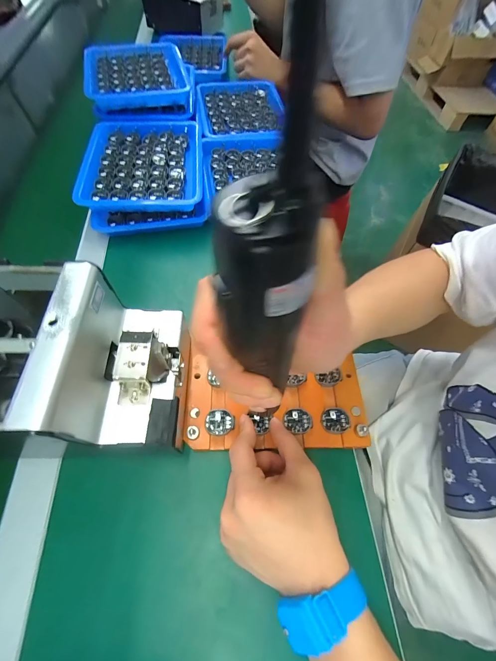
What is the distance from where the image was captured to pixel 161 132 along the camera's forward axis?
47.4 centimetres

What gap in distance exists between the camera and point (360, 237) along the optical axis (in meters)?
1.51

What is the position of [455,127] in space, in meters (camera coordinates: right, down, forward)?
(1.520, -1.484, 2.051)

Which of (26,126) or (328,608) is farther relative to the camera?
(26,126)

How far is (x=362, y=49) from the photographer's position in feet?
1.78

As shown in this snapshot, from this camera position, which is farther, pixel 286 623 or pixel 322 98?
pixel 322 98

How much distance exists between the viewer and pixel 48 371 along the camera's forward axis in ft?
0.57

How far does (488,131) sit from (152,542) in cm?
280.9

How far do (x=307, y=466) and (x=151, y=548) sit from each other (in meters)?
0.15

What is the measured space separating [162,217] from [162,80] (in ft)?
0.98

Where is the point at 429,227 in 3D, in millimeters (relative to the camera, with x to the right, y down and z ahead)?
(480, -274, 743)

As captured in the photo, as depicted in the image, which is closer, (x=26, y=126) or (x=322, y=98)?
(x=322, y=98)

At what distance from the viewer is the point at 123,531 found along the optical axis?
0.25 m

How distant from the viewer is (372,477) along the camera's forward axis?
0.38 meters

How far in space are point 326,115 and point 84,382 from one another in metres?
0.80

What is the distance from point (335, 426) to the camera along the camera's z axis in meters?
0.29

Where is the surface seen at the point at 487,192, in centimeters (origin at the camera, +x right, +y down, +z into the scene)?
(77.6, -44.8, 90.9)

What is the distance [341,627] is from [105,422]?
0.694 ft

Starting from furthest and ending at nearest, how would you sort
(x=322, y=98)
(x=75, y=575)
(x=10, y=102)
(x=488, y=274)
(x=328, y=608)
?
1. (x=10, y=102)
2. (x=322, y=98)
3. (x=488, y=274)
4. (x=75, y=575)
5. (x=328, y=608)

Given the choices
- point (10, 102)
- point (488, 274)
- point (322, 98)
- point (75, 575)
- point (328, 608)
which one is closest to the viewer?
point (328, 608)

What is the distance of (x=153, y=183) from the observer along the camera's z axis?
0.42 meters

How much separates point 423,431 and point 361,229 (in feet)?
4.59

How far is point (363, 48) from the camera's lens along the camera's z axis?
1.773ft
